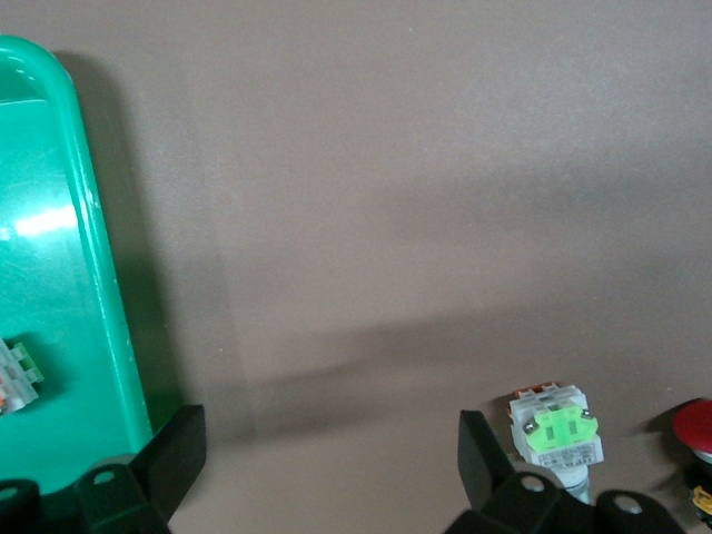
### What's the depth to the pale grey green-ended button at <555, 428>, in centimetres? Not visible? Then just say "null".
about 21.8 centimetres

### In the actual world, pixel <369, 485> is how far from pixel <10, 226>, in centimetres?
about 24.1 centimetres

### In this picture, how far from the camera is the green tray, in centimetres? Not visible? Then just say "null".
about 20.1 centimetres

